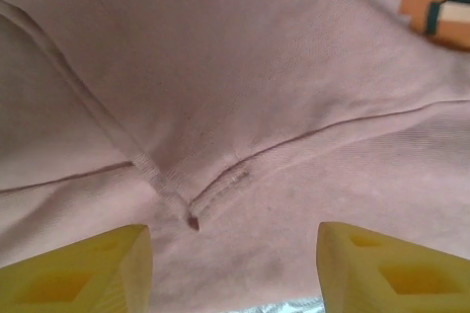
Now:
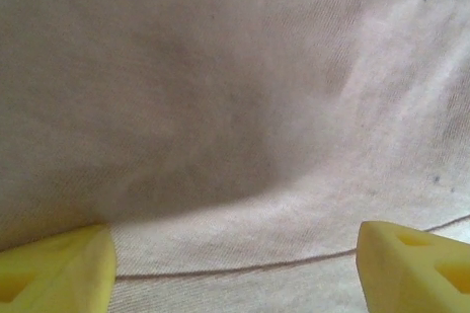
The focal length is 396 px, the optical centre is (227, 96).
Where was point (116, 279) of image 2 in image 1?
moved
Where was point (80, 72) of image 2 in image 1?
out of view
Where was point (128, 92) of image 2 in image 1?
out of view
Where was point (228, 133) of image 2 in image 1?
out of view
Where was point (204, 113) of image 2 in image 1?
out of view
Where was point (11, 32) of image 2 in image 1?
out of view
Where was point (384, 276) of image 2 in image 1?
on the gripper
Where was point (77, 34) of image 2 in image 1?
out of view
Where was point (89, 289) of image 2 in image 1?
on the gripper
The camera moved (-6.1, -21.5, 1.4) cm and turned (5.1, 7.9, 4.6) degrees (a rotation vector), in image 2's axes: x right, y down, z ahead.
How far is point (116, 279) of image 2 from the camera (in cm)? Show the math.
Same point in image 1: it moved, so can't triangulate
Depth ≈ 9.8 cm
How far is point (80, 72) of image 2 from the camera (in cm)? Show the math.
Same point in image 1: out of view, so can't triangulate
Depth ≈ 9.3 cm
